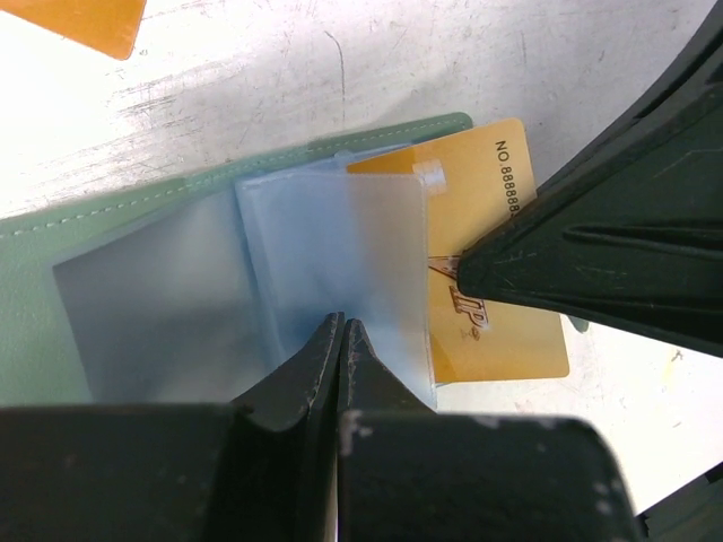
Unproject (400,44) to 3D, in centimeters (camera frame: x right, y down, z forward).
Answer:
(1.3, -7.4, 14.1)

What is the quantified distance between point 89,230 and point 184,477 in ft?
0.393

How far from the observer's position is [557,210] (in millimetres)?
113

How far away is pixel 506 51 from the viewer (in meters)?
0.153

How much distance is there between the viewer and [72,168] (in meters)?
0.121

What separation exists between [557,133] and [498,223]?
0.222 feet

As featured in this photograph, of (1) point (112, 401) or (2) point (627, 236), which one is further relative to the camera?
(1) point (112, 401)

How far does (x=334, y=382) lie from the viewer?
0.093 m

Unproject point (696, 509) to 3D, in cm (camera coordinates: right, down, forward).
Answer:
(22.7, 15.7, 29.6)

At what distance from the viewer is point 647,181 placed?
0.101m

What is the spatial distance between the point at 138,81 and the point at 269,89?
36mm

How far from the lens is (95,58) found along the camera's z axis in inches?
4.54

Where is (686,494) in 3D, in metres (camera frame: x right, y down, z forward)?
(0.214, 0.142, 0.287)

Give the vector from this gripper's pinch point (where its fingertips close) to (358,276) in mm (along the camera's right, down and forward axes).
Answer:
(5, -17, 2)

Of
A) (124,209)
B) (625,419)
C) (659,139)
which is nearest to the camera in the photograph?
(659,139)

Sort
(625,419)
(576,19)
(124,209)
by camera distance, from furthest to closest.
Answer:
(625,419)
(576,19)
(124,209)

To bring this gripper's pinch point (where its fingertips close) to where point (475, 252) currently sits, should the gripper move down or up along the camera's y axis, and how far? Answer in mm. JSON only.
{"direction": "up", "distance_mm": 24}

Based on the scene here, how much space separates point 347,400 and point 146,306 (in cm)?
8.8

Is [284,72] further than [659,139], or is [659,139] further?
[284,72]

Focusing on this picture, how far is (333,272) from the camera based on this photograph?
0.150 m

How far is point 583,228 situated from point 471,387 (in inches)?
4.05

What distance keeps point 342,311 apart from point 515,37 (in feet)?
0.368

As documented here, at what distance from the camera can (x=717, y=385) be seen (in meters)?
0.259

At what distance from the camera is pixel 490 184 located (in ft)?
0.412

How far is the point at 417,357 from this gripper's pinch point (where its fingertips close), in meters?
0.032

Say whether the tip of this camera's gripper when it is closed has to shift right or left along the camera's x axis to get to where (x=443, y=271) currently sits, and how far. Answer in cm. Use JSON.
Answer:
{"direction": "right", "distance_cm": 3.2}

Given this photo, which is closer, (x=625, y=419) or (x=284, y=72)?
(x=284, y=72)
